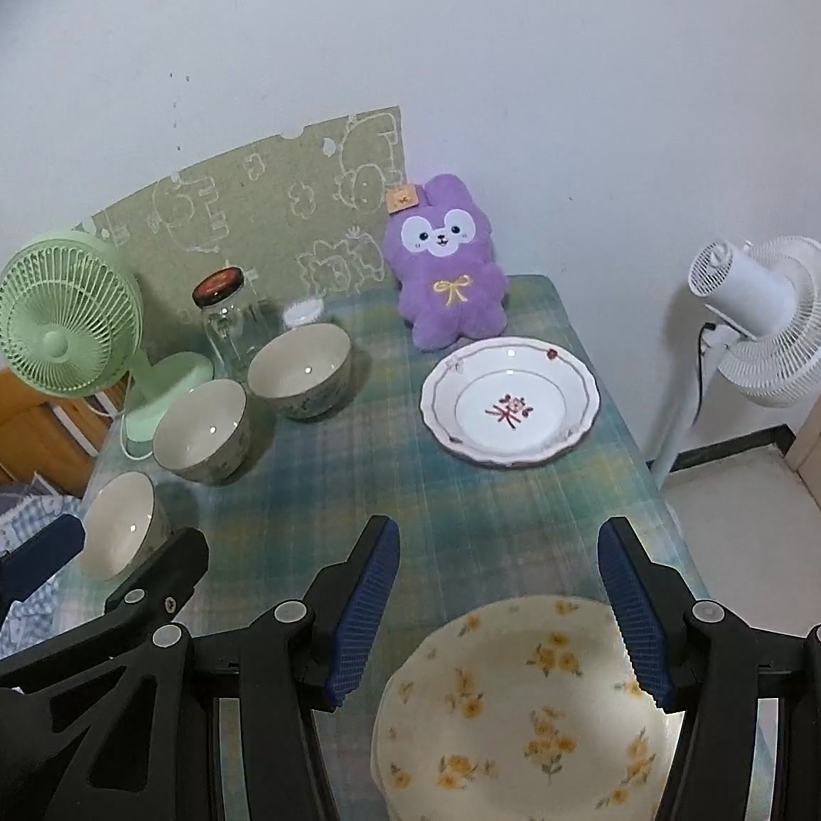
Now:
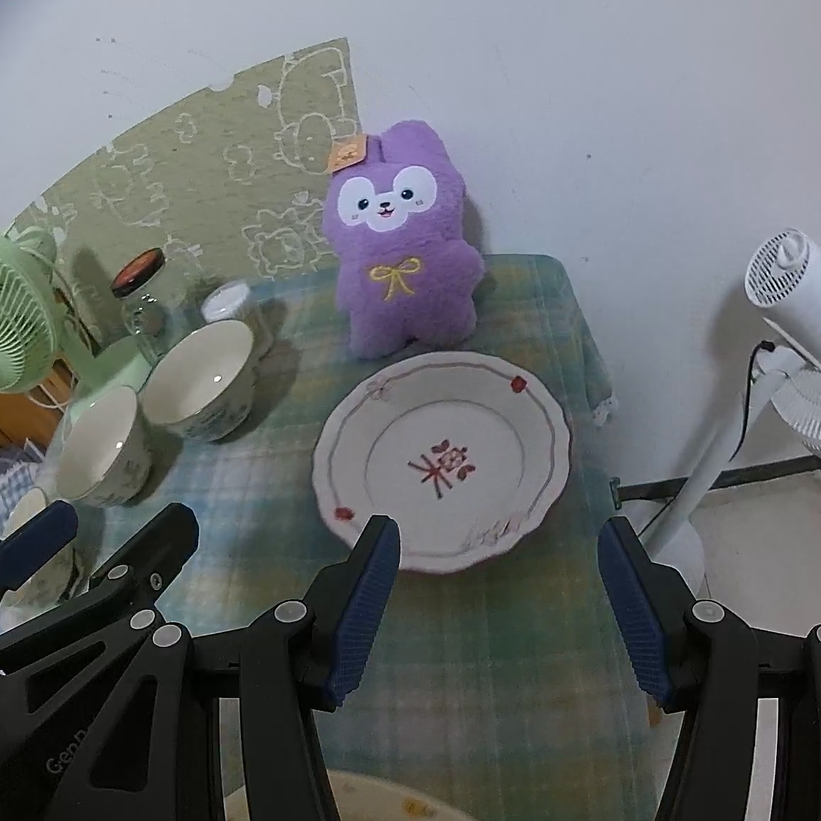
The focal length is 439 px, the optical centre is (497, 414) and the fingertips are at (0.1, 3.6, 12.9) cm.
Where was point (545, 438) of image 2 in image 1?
[578, 383]
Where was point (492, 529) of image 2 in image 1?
[559, 436]
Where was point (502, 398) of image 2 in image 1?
[541, 364]
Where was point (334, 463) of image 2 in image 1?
[437, 412]
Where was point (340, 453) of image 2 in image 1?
[438, 406]
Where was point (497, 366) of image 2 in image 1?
[535, 344]
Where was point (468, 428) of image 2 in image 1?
[521, 386]
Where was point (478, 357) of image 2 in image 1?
[521, 340]
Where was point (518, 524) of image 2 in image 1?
[577, 429]
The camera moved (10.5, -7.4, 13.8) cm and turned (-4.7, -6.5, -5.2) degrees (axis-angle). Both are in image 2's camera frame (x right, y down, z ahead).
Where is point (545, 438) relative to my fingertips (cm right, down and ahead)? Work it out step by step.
Same point in image 1: (578, 383)
Lens distortion: small
Without the rotation = (578, 383) rotated by (4.7, 6.5, 5.2) degrees = (636, 355)
Parallax in x = 636 − 545 = 91 px
Pixels from centre = 636 − 497 = 139 px
Depth = (focal length × move right − pixels from centre × move ahead) / parallax = (439 × 10.5 − 139 × 13.8) / 91 = (4609.5 − 1918.2) / 91 = 2691.3 / 91 = 29.6 cm
Right of the camera = (x − centre x) × depth / focal length = (545 − 497) × 29.6 / 439 = 3.2 cm
Down from the camera = (y − centre y) × depth / focal length = (438 − 414) × 29.6 / 439 = 1.6 cm
From the fingertips = (right, down, depth) − fingertips = (3.2, 1.6, 29.6) − (0.1, 3.6, 12.9) = (3.1, -2.0, 16.7) cm
Between the fingers? no
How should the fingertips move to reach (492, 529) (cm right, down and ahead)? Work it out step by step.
Same point in image 1: (559, 436)
Lens distortion: small
Without the rotation = (559, 436) rotated by (4.7, 6.5, 5.2) degrees = (610, 408)
Parallax in y = 408 − 529 = -121 px
Pixels from centre = 408 − 414 = -6 px
Depth = (focal length × move down − pixels from centre × move ahead) / parallax = (439 × (-7.4) − (-6) × 13.8) / (-121) = (-3248.6 − (-82.8)) / (-121) = -3165.8 / (-121) = 26.2 cm
Right of the camera = (x − centre x) × depth / focal length = (492 − 497) × 26.2 / 439 = -0.3 cm
Down from the camera = (y − centre y) × depth / focal length = (529 − 414) × 26.2 / 439 = 6.9 cm
From the fingertips = (right, down, depth) − fingertips = (-0.3, 6.9, 26.2) − (0.1, 3.6, 12.9) = (-0.4, 3.3, 13.3) cm
Between the fingers? no
